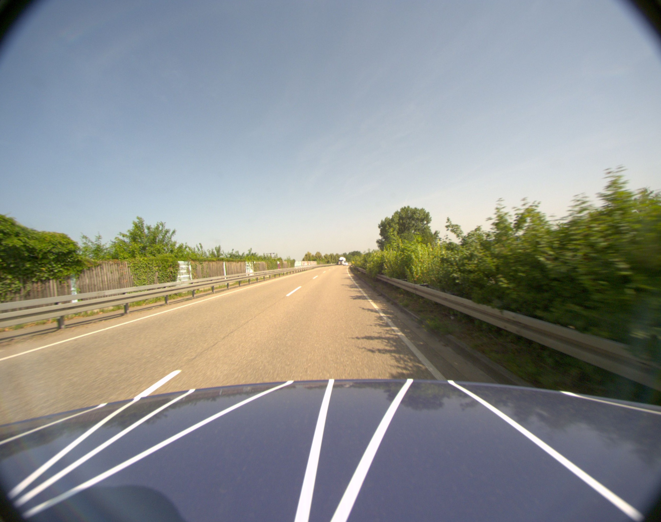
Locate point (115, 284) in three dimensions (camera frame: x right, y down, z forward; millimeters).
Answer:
(-10092, 952, 10820)

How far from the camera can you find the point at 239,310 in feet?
28.5

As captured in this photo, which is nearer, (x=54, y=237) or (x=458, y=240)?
(x=458, y=240)

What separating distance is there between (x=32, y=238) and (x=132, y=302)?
363 cm

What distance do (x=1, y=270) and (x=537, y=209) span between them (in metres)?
14.3

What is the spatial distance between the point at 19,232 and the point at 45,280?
192 centimetres

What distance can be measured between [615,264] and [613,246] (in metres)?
0.21

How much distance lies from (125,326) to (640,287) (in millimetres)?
10087

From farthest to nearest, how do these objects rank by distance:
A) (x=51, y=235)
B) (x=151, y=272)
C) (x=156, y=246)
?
(x=156, y=246), (x=151, y=272), (x=51, y=235)

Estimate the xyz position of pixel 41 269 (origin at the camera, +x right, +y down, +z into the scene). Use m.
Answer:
(-10.00, 0.20, 7.99)

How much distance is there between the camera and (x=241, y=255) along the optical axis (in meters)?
29.1

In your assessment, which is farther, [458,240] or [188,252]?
[188,252]

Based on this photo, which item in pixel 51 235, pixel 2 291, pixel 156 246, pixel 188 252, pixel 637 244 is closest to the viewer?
pixel 637 244

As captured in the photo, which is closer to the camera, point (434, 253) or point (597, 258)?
point (597, 258)

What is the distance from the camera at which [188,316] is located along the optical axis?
7863mm

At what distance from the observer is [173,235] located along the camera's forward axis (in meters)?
15.9

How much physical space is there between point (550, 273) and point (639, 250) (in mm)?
621

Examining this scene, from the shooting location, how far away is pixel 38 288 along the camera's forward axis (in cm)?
804

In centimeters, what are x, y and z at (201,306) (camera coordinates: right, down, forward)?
(-547, 180, 974)

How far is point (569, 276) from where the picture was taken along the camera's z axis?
2579mm

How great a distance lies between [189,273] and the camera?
16.3m

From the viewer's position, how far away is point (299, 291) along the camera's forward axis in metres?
13.4

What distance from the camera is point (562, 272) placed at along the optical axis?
258 cm
